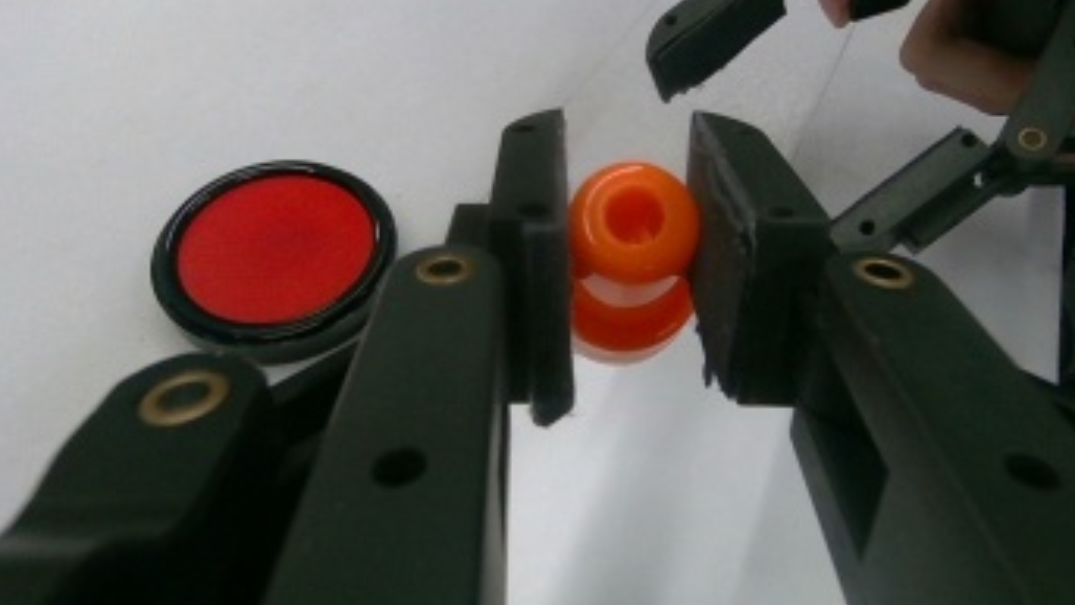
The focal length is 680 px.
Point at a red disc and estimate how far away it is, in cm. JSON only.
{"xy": [277, 242], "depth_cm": 20.3}
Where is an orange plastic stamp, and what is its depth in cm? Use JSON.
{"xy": [631, 205], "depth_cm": 10.6}
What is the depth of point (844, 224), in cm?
14.0
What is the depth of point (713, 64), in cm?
17.9
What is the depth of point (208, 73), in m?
0.261
